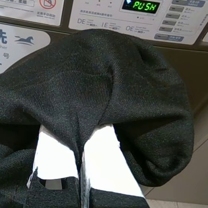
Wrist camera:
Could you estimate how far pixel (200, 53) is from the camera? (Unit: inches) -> Close to 25.7 inches.
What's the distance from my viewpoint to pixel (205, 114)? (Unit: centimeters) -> I'd estimate 86.7 centimeters.
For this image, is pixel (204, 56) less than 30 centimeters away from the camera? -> no
